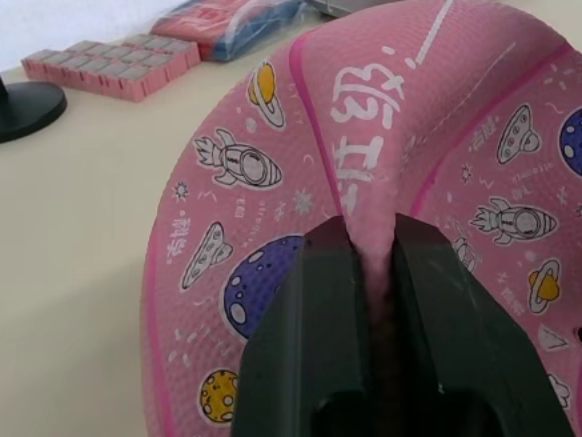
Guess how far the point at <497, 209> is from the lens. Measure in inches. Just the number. 5.5
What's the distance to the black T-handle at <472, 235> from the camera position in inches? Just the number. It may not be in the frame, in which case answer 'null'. null
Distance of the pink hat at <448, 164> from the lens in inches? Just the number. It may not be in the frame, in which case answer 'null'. 5.0
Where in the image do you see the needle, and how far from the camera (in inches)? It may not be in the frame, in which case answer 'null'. null
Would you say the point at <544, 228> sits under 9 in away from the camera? Yes.
